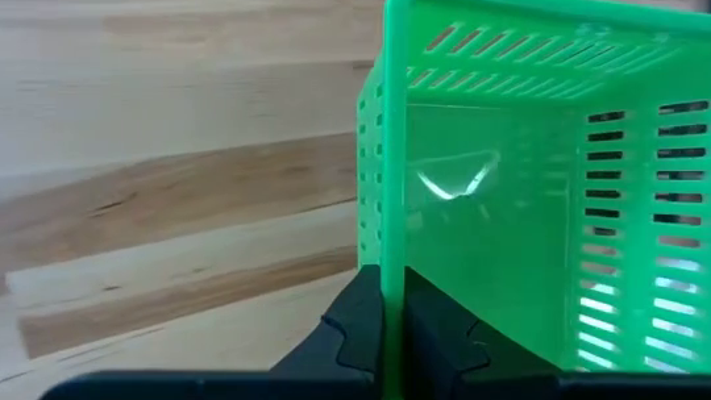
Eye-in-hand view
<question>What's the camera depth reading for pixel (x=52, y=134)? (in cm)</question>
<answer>around 20.4 centimeters</answer>
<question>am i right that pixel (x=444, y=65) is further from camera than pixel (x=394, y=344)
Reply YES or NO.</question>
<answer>YES</answer>
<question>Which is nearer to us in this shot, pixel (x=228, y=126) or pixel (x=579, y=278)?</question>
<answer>pixel (x=579, y=278)</answer>
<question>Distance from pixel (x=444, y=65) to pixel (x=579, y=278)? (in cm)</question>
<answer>around 11.4 centimeters</answer>
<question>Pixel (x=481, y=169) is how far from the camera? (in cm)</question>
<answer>around 17.9 centimeters</answer>
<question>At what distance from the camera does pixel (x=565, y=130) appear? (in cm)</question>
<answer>around 18.8 centimeters</answer>
